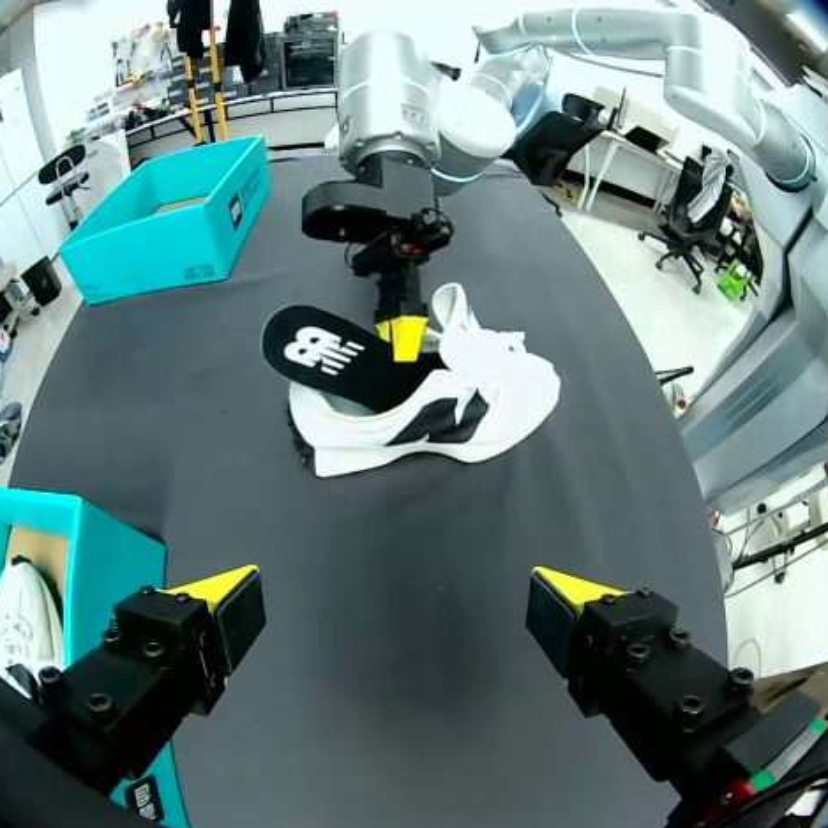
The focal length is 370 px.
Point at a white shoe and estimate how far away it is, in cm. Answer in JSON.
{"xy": [493, 392], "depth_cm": 35.0}
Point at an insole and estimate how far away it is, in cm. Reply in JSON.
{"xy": [313, 345], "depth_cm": 27.6}
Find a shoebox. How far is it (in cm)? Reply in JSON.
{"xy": [172, 228], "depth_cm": 39.7}
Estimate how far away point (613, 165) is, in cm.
256.3
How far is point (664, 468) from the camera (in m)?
0.400
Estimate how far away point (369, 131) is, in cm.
24.3
